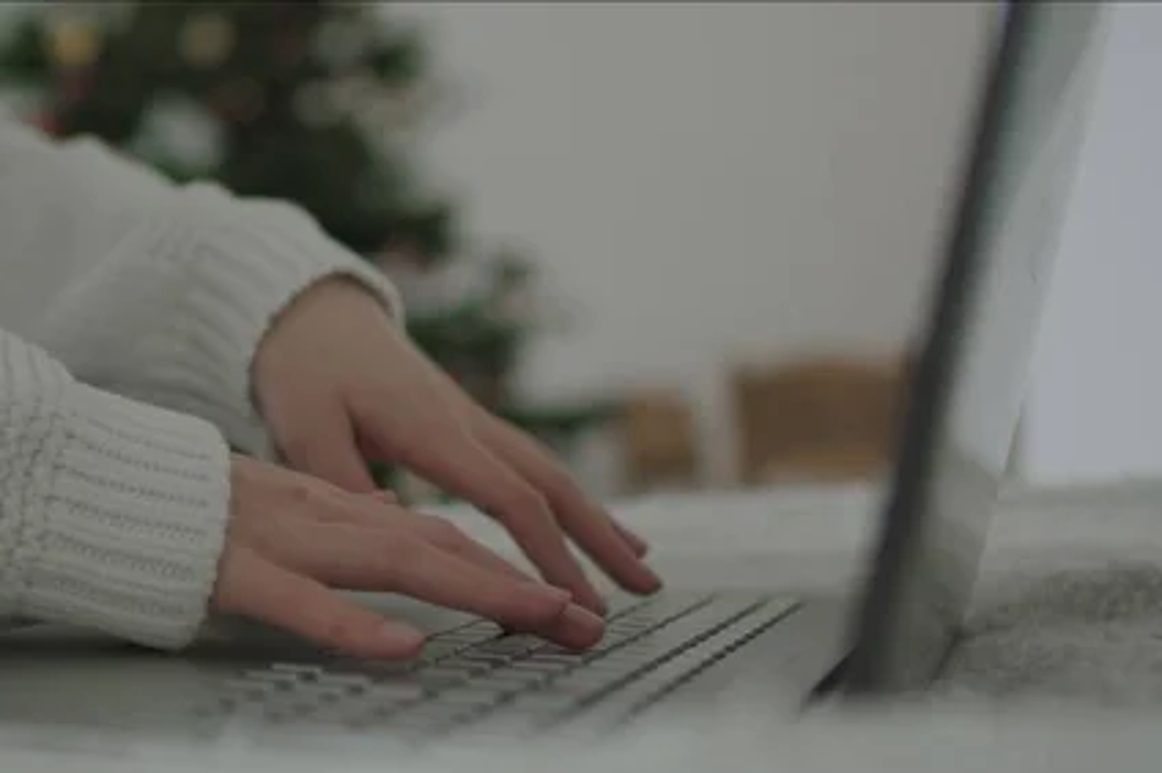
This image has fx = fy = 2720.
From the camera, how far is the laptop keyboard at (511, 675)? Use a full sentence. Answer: From the lens, the laptop keyboard at (511, 675) is about 0.802 meters away.
